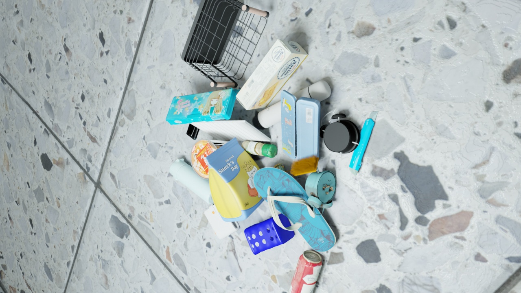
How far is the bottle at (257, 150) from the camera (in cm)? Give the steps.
Edge pixels: (241, 145), (277, 151)
Real size: about 11.0 cm
Size in the image = sqrt((277 - 241)^2 + (151 - 145)^2) = 36 px
Focal length: about 370 px
Depth = focal length * real size / size in the image = 370 * 11.0 / 36 = 113.1 cm
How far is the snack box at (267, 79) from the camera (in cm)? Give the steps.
Edge pixels: (296, 42), (246, 109)
Real size: about 23.4 cm
Size in the image = sqrt((296 - 246)^2 + (109 - 42)^2) = 84 px
Depth = focal length * real size / size in the image = 370 * 23.4 / 84 = 103.1 cm
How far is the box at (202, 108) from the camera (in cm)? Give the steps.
Edge pixels: (168, 110), (234, 103)
Real size: about 20.2 cm
Size in the image = sqrt((234 - 168)^2 + (110 - 103)^2) = 66 px
Depth = focal length * real size / size in the image = 370 * 20.2 / 66 = 113.2 cm
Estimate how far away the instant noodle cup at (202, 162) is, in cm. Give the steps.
Edge pixels: (224, 141), (204, 178)
Real size: about 13.4 cm
Size in the image = sqrt((224 - 204)^2 + (178 - 141)^2) = 42 px
Depth = focal length * real size / size in the image = 370 * 13.4 / 42 = 118.0 cm
